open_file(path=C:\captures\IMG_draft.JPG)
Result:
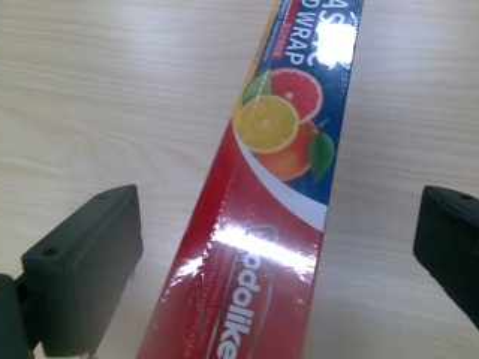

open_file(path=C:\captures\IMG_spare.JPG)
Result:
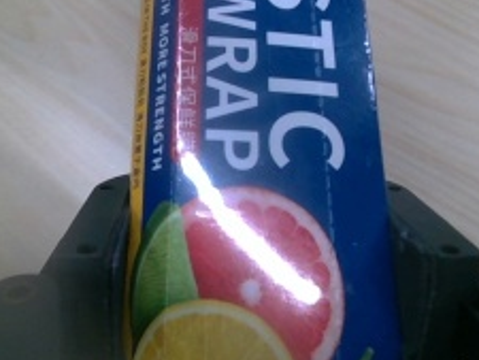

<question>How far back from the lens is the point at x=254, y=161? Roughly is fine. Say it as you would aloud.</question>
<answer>Seven centimetres</answer>
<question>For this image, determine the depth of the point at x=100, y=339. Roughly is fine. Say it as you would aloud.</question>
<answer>Seven centimetres</answer>
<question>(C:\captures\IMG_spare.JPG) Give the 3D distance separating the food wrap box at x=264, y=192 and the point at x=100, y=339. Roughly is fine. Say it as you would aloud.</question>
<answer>Three centimetres</answer>
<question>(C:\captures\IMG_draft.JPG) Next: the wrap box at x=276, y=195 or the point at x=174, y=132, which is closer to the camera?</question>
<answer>The wrap box at x=276, y=195</answer>
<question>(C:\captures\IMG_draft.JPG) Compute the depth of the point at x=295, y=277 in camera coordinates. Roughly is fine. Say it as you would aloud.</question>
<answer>Eleven centimetres</answer>
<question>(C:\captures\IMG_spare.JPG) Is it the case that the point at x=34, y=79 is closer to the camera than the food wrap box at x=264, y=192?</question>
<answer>No</answer>
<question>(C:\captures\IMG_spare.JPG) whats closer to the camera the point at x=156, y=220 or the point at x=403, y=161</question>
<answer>The point at x=156, y=220</answer>
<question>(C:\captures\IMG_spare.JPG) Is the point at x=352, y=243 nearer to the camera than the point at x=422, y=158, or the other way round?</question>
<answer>The point at x=352, y=243</answer>
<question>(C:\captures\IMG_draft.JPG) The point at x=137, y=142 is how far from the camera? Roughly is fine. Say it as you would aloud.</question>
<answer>Twenty-two centimetres</answer>
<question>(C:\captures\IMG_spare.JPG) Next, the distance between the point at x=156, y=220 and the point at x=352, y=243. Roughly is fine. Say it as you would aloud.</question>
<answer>Three centimetres</answer>
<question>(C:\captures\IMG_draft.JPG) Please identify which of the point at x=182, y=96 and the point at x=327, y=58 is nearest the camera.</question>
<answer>The point at x=327, y=58</answer>
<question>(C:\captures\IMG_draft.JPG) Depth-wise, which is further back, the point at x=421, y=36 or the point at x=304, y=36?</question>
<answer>The point at x=421, y=36</answer>
